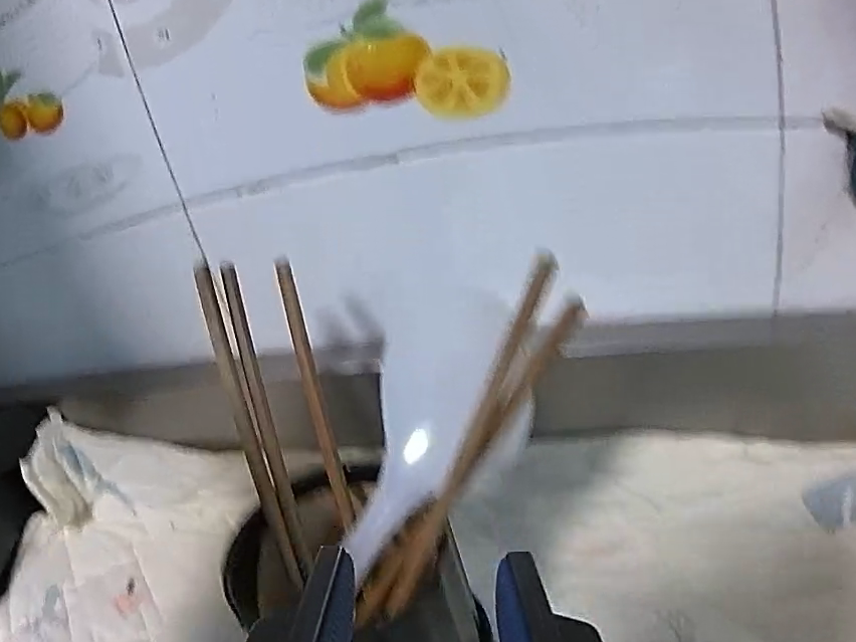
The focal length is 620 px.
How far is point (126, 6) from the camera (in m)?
0.257
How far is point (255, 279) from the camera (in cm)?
36.2
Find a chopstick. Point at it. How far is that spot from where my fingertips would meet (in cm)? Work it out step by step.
Where the fingertips would meet: pixel (426, 571), depth ≈ 12.9 cm
Chopstick: pixel (280, 267), depth ≈ 30.4 cm
Ahead = object depth - fingertip depth = 30.4 - 12.9 = 17.5 cm
Right of the fingertips ≈ -7.2 cm
Down from the fingertips ≈ -10.5 cm
Straight-line distance = √(ahead² + right² + down²) = √(17.5² + (-7.2)² + (-10.5)²) = 21.6 cm
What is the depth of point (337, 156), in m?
0.303
